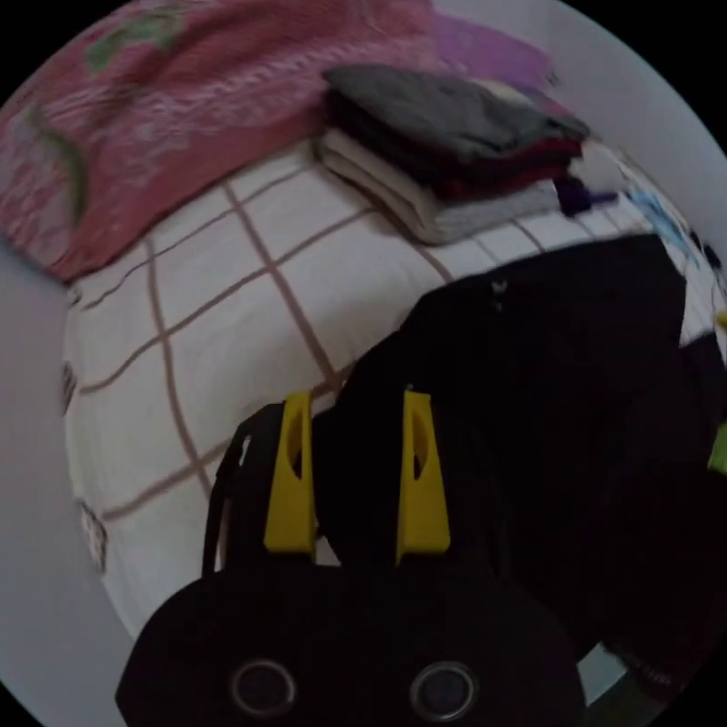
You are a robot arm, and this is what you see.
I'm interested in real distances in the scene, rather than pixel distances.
Input: How much distance lies between pixel <294, 242> and pixel <143, 448>, point to point? Don't use digits.
Output: Thirty-five centimetres.
Input: How far is it from pixel <310, 342> over to pixel <156, 221>? Don't use digits.
Output: Forty-three centimetres.
Input: Where along the depth axis is pixel <310, 342>, counting from the camera? Don't use digits.
Output: Twenty-eight centimetres.
